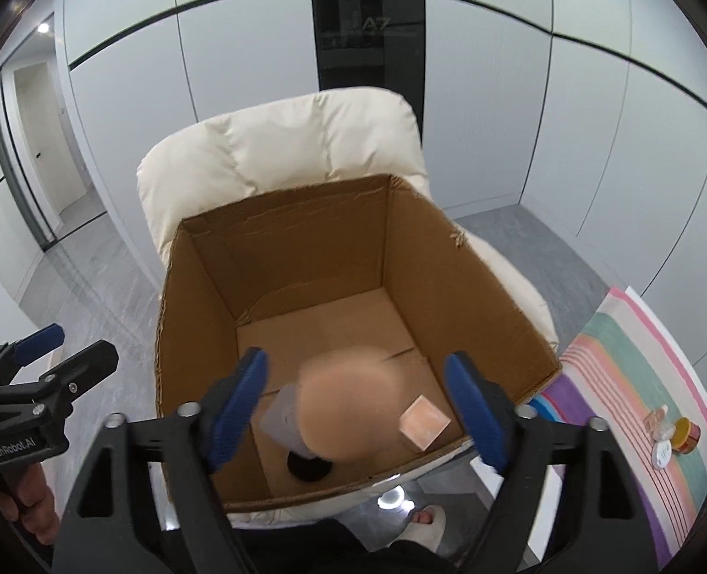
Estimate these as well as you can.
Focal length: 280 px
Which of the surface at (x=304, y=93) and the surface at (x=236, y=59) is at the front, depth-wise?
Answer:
The surface at (x=236, y=59)
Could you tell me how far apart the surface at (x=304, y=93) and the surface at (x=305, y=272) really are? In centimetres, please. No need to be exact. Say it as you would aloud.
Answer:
Sixty-one centimetres
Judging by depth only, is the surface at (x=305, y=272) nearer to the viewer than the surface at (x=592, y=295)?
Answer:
Yes
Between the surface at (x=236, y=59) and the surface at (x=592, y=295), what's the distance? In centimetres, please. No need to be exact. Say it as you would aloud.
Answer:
One hundred sixty-one centimetres
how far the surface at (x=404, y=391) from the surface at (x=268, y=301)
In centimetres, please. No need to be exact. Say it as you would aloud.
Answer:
Twenty-five centimetres
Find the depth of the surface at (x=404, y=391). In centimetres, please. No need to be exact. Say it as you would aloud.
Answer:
Thirty-six centimetres
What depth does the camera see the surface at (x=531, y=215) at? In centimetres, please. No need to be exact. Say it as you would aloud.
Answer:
One hundred thirty-three centimetres
